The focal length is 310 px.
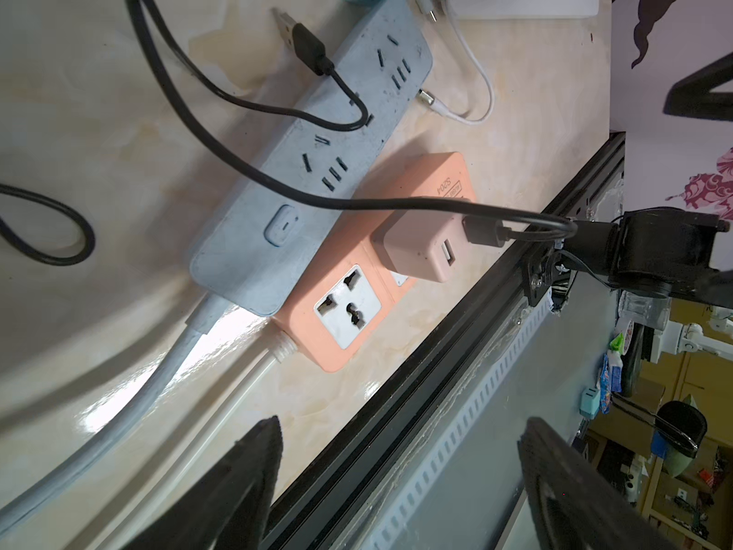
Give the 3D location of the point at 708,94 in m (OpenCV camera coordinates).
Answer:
(0.168, -0.083, 0.132)

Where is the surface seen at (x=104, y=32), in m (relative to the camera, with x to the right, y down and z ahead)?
(-0.096, -0.084, 0.122)

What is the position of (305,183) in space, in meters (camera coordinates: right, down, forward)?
(-0.028, -0.041, 0.150)

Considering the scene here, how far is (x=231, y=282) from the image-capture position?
139mm

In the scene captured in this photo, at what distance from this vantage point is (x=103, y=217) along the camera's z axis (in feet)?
0.433

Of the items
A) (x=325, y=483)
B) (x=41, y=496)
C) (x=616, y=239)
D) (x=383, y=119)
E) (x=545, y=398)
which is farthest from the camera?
(x=545, y=398)

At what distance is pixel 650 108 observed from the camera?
0.492 m

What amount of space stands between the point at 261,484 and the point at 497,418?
0.363 m

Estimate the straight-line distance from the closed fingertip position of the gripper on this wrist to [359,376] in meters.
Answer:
0.136

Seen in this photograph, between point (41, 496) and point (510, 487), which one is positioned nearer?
point (41, 496)

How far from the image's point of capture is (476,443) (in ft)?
1.151

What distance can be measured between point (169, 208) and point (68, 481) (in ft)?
0.318

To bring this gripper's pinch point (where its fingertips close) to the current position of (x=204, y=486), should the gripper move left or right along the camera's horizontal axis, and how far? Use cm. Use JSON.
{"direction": "left", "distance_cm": 4.5}

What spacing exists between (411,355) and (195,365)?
0.163 metres

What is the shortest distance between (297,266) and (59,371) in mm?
96

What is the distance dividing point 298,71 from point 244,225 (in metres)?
0.088

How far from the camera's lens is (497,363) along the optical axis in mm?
350

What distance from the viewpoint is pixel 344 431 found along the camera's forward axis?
0.782ft

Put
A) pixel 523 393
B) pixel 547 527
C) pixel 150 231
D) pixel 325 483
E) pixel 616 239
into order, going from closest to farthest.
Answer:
pixel 547 527 → pixel 150 231 → pixel 325 483 → pixel 616 239 → pixel 523 393

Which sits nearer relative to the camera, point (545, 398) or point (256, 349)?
point (256, 349)

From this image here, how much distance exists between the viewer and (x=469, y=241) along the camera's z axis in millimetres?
155

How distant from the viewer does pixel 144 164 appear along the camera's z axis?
13.6cm

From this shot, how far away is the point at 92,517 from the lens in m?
0.149

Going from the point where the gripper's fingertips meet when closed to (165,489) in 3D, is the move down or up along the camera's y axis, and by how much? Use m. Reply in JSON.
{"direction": "down", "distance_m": 0.049}

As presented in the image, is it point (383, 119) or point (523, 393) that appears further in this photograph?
point (523, 393)

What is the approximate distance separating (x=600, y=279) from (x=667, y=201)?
0.390 metres

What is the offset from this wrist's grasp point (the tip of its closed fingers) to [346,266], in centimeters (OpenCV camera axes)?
(-2.0, -5.2, 7.3)
